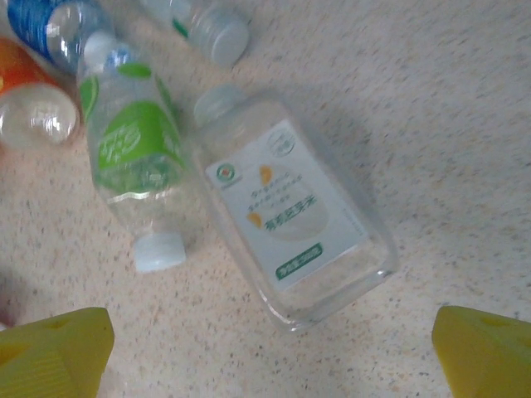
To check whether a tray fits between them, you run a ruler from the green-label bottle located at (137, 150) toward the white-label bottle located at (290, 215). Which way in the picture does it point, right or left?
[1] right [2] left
1
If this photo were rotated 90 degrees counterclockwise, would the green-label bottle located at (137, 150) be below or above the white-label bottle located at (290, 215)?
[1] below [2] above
1
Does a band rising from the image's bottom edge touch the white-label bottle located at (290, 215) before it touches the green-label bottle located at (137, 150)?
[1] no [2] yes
2
